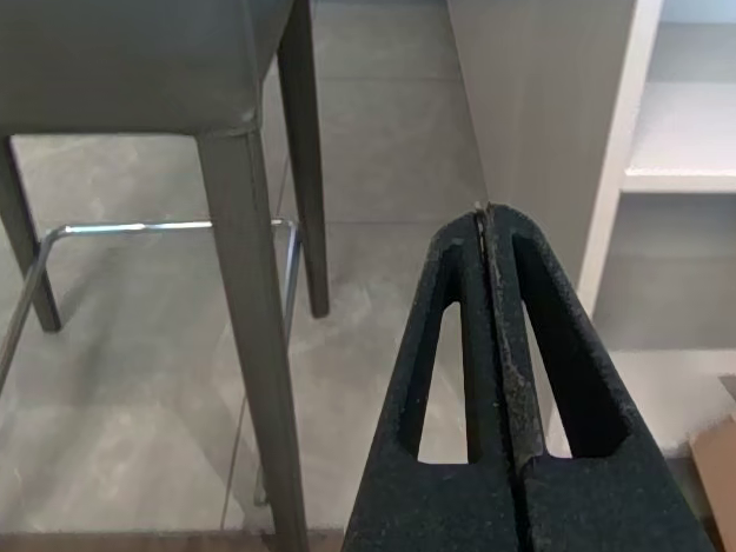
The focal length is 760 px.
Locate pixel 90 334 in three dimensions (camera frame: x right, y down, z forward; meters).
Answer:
(-0.413, 0.087, 1.168)

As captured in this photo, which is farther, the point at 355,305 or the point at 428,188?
the point at 428,188

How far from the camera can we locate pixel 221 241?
1.901 ft

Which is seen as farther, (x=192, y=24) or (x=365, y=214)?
(x=365, y=214)

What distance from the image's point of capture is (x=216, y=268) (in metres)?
1.289

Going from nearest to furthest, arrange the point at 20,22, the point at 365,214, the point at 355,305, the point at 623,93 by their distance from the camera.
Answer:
the point at 20,22
the point at 623,93
the point at 355,305
the point at 365,214

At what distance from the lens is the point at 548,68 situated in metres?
0.803

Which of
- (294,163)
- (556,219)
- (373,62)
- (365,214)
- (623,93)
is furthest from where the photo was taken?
(373,62)

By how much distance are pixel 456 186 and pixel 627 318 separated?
55.3cm

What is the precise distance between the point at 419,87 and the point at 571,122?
1145 millimetres

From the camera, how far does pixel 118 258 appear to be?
131.5cm

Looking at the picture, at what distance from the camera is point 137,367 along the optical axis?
43.87 inches

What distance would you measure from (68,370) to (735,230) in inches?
38.69

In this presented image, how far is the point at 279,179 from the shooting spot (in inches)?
58.96

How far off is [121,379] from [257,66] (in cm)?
70.6

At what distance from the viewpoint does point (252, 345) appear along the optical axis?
639 mm

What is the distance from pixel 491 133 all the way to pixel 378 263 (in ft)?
0.947

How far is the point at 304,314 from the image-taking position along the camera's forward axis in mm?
1195

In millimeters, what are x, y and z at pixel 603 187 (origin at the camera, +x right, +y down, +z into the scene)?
(196, -74, 615)

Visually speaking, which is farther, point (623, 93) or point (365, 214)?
point (365, 214)

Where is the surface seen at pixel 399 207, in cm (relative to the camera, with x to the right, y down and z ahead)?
(6.2, -12.9, 142.2)

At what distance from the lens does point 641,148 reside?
0.635 m

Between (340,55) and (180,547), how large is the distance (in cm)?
138.3
